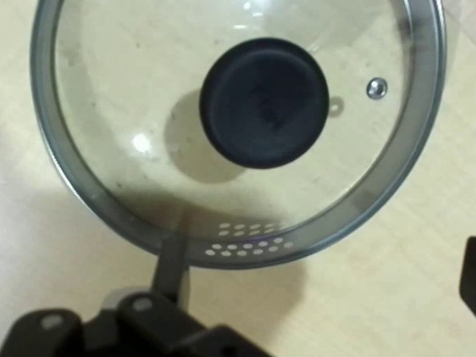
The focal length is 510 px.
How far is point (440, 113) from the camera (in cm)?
31.3
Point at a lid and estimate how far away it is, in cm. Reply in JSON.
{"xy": [264, 103], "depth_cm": 20.5}
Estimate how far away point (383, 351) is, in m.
0.38
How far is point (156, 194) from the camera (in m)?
0.31
